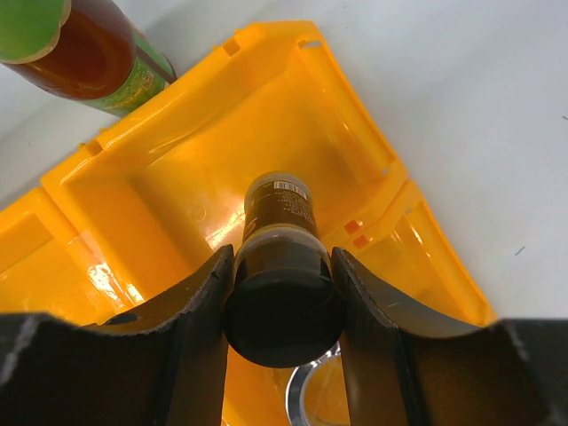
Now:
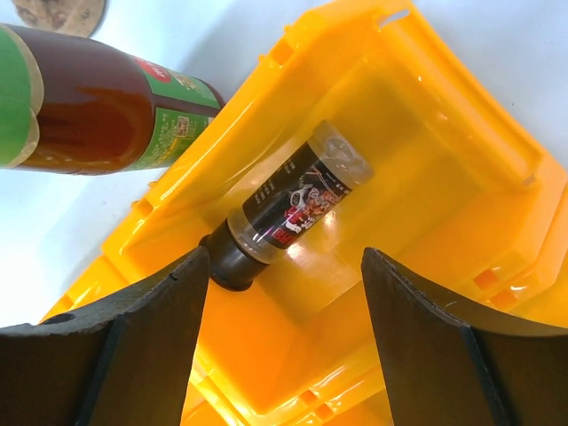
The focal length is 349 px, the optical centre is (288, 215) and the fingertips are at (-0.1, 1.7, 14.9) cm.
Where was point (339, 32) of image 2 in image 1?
[273, 44]
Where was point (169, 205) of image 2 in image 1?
[115, 151]
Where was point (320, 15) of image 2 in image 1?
[262, 28]
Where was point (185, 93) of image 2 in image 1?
[154, 54]
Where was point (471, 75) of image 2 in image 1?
[357, 100]
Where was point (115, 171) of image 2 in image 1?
[85, 101]
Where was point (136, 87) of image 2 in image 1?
[126, 34]
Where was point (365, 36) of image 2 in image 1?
[289, 53]
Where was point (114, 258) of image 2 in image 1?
[51, 190]
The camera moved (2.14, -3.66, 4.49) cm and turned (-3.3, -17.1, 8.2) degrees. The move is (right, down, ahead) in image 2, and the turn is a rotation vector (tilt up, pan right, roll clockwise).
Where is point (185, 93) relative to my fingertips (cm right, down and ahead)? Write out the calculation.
Same point in image 1: (154, 54)
Lens distortion: small
Without the rotation = (154, 54) rotated by (3.3, 17.1, -8.2) degrees = (241, 55)
Shift in x = 241 - 185 = 56 px
Pixels from centre = 241 - 288 = -47 px
Depth = (focal length · move right - pixels from centre · move ahead) / shift = (349 · 2.14 - (-47) · 4.49) / 56 = (746.86 - (-211.03)) / 56 = 957.89 / 56 = 17.1 cm
Right of the camera = (x - centre x) · depth / focal length = (185 - 288) · 17.1 / 349 = -5.0 cm
Down from the camera = (y - centre y) · depth / focal length = (93 - 215) · 17.1 / 349 = -6.0 cm
From the fingertips = (right, down, depth) - fingertips = (-5.0, -6.0, 17.1) - (-0.1, 1.7, 14.9) = (-4.9, -7.7, 2.2) cm
Between the fingers? no
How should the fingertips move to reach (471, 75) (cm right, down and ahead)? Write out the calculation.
Same point in image 1: (357, 100)
Lens distortion: small
Without the rotation = (357, 100) rotated by (3.3, 17.1, -8.2) degrees = (456, 45)
Shift in y = 45 - 75 = -30 px
Pixels from centre = 45 - 215 = -170 px
Depth = (focal length · move down - pixels from centre · move ahead) / shift = (349 · (-3.66) - (-170) · 4.49) / (-30) = (-1277.34 - (-763.3)) / (-30) = -514.04 / (-30) = 17.1 cm
Right of the camera ≈ 9.1 cm
Down from the camera ≈ -7.0 cm
From the fingertips = (right, down, depth) - fingertips = (9.1, -7.0, 17.1) - (-0.1, 1.7, 14.9) = (9.2, -8.7, 2.2) cm
Between the fingers? no
